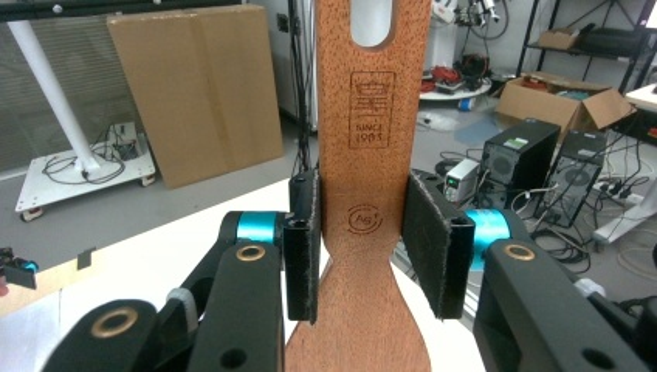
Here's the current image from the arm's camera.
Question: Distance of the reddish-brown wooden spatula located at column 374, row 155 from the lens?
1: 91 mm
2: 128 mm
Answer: 1

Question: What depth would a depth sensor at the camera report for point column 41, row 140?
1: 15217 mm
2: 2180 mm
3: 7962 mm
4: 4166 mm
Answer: 2

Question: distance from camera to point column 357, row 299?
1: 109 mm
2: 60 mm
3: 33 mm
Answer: 1

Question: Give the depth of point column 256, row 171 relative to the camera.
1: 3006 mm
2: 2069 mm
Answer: 2

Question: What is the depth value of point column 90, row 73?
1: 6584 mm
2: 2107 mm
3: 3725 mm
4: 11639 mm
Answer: 2

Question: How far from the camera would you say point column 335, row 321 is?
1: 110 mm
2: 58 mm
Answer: 1

